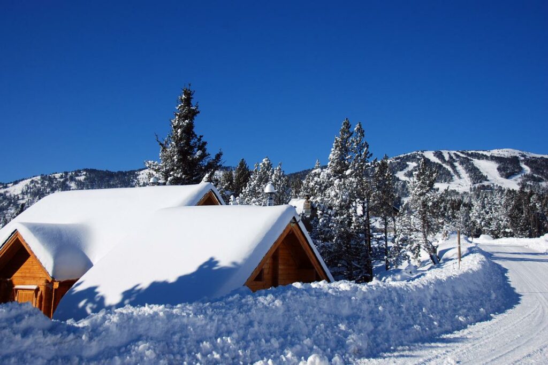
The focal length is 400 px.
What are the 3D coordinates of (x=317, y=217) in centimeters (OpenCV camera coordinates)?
(316, 256, 2861)

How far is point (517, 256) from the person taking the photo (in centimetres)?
3306

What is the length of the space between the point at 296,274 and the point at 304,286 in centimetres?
512

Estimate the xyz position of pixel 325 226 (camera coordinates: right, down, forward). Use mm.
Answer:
(3630, 3155, 28062)

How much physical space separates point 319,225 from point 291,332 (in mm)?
21769

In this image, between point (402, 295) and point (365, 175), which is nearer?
point (402, 295)

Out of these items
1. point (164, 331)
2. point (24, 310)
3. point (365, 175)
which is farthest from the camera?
point (365, 175)

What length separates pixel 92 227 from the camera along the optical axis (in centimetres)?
1523

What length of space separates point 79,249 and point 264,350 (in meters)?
10.2

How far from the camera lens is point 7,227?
48.6 feet

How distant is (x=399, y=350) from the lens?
23.9 ft

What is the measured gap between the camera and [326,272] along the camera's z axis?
1285cm

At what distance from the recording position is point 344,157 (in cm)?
3372

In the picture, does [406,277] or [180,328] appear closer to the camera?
[180,328]

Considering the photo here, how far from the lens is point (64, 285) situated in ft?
42.3

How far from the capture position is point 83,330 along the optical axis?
484 cm

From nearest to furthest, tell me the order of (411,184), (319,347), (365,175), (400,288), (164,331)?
(164,331), (319,347), (400,288), (365,175), (411,184)

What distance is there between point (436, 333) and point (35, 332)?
7687mm

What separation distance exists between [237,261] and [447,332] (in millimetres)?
5027

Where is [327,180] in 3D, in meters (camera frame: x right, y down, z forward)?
(4.46, -0.13, 32.78)

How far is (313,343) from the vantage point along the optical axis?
6531 millimetres

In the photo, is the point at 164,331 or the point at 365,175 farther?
the point at 365,175

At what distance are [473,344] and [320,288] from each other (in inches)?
131
